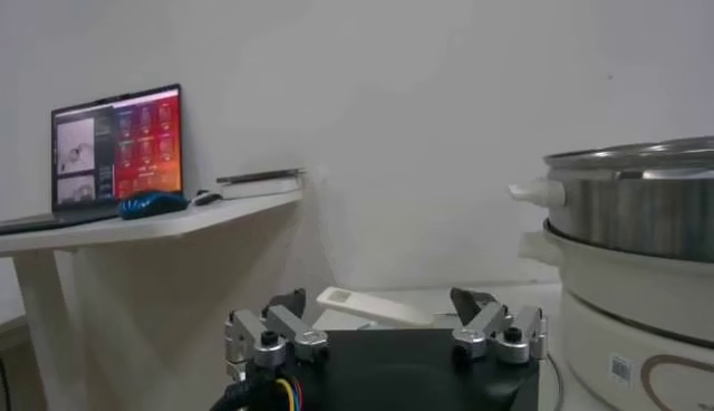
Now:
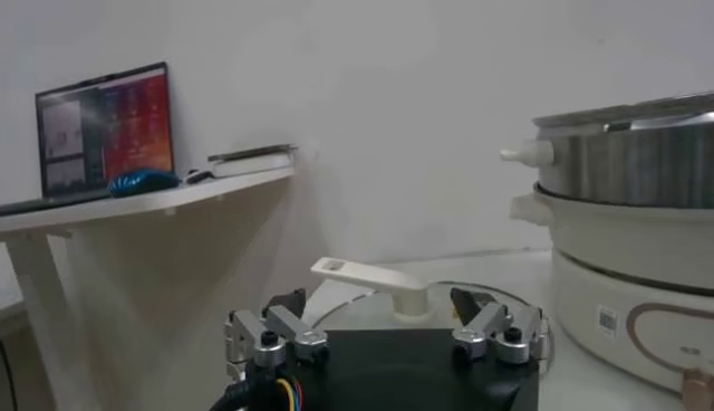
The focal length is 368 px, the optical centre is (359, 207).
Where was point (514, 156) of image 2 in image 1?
[524, 196]
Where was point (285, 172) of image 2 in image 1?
[292, 197]
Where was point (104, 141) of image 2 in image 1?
[115, 159]
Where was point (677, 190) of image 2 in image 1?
[693, 242]
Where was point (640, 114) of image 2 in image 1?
[654, 164]
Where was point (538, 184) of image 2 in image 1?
[548, 222]
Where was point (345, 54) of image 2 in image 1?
[356, 82]
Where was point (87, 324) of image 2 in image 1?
[87, 340]
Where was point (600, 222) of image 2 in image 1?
[612, 268]
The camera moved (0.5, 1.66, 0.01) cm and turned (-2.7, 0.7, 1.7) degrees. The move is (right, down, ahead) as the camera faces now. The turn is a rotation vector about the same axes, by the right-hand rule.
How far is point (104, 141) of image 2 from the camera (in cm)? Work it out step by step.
In image 1: (115, 159)
Lens distortion: small
Without the rotation = (115, 159) rotated by (2.7, -0.7, -1.7) degrees = (105, 148)
Parallax in y = 148 - 141 = 7 px, too small to triangulate
Depth: about 84.3 cm
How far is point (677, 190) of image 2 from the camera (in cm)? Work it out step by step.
In image 1: (693, 242)
Lens distortion: small
Without the rotation = (693, 242) rotated by (2.7, -0.7, -1.7) degrees = (685, 215)
Parallax in y = 215 - 190 = 25 px
Pixels from centre = 215 - 207 = 8 px
Depth = (focal length * move down - pixels from centre * move ahead) / parallax = (368 * 1.66 - 8 * 0.01) / 25 = (610.88 - 0.08) / 25 = 610.8 / 25 = 24.4 cm
